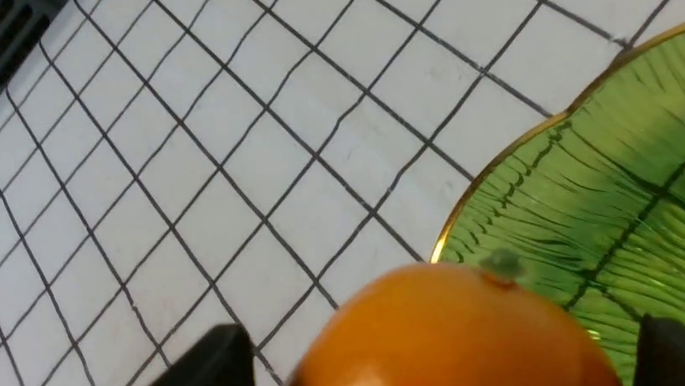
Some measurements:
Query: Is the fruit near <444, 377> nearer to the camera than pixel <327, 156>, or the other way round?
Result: the fruit near <444, 377>
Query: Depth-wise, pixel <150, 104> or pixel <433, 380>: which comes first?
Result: pixel <433, 380>
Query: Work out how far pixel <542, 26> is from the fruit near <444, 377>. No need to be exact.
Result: 277 millimetres
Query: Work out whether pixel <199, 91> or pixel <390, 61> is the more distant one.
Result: pixel <199, 91>
